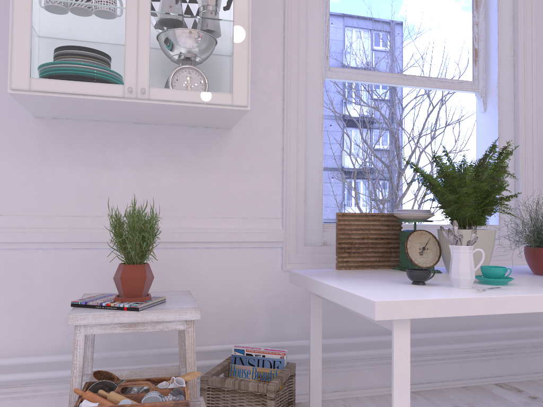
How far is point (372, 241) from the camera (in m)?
1.965
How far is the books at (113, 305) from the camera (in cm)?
157.2
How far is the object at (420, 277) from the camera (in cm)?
151.9
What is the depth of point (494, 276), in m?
1.527
